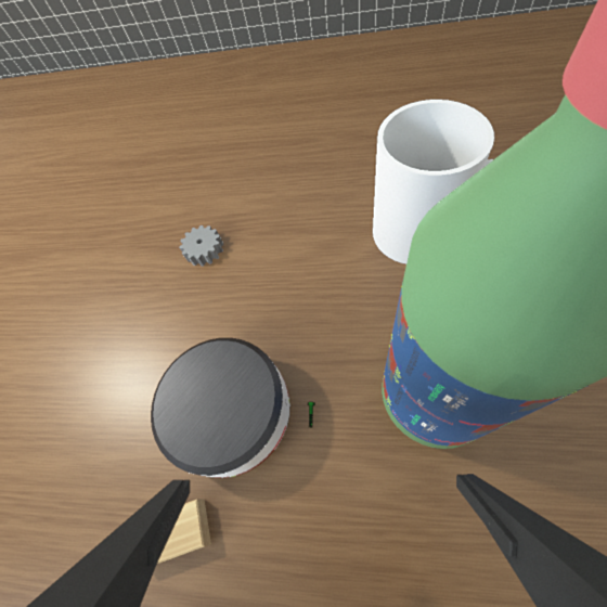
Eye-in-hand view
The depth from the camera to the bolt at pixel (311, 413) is 0.242 meters.
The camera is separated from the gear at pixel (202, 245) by 0.312 meters.
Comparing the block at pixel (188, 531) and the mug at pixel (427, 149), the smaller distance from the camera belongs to the block.
